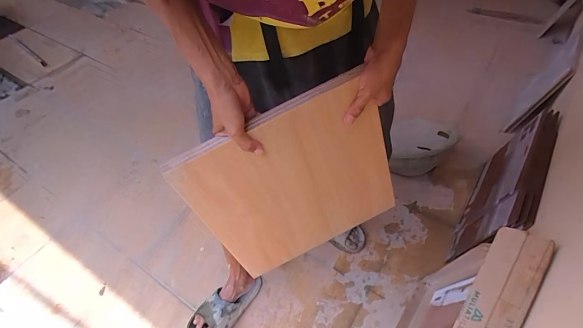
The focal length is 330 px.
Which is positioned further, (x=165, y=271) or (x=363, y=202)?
(x=165, y=271)

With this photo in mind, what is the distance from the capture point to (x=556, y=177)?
95.9 cm

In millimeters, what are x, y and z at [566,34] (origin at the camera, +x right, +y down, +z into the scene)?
(1678, -787, 2042)

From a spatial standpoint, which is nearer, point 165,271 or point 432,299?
point 432,299

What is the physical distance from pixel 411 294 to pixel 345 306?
9.31 inches

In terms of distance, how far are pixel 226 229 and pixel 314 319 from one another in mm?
652

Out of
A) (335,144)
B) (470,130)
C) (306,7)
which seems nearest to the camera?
(306,7)

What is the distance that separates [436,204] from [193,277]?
1.032 metres

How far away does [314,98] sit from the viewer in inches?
22.63

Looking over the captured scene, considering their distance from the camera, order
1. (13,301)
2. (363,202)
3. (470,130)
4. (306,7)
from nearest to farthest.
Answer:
(306,7), (363,202), (13,301), (470,130)

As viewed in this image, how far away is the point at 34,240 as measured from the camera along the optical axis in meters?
1.499

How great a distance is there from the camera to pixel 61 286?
4.159 feet

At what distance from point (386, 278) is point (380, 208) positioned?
0.537 meters

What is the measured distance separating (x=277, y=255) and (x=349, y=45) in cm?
48.1

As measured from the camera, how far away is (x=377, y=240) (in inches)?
52.09

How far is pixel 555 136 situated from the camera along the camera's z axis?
110.7 cm

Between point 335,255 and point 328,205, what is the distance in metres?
0.619

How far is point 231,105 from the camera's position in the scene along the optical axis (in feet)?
1.713

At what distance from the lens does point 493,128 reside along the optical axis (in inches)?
67.05

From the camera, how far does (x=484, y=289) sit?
0.677 metres

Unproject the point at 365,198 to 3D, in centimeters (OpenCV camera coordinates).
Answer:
(16.9, 8.0, 76.7)

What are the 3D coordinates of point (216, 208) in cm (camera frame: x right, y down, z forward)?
(-14.5, 8.6, 64.4)

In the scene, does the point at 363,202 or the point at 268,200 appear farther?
the point at 363,202
